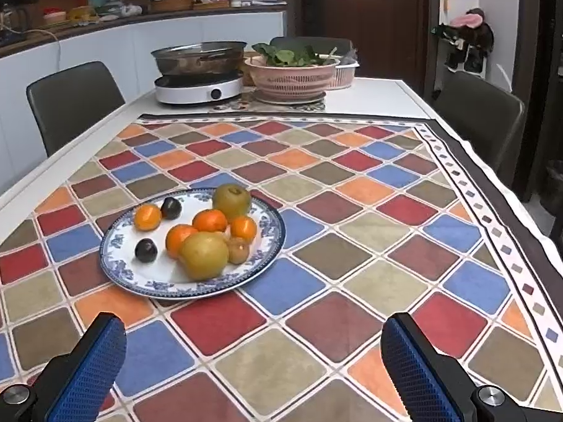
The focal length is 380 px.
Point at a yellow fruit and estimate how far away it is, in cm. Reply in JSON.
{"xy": [204, 252], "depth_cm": 36.8}
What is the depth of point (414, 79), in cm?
233.8
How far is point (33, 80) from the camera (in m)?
1.232
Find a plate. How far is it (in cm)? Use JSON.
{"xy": [163, 279], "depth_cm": 38.3}
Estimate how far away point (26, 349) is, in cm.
30.3
